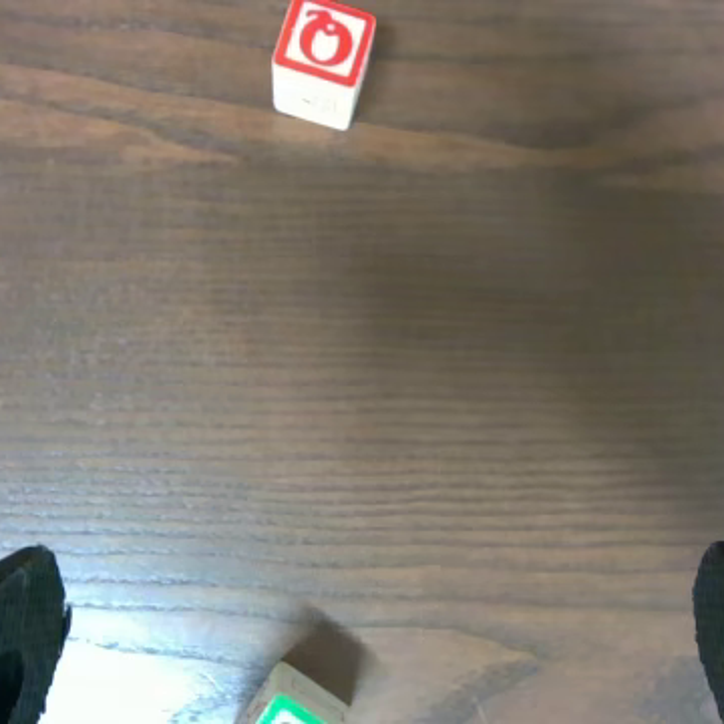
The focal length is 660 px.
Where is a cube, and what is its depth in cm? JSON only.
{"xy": [338, 43], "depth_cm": 22.1}
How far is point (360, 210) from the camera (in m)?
0.246
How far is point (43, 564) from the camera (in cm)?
9.2
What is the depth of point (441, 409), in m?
0.238
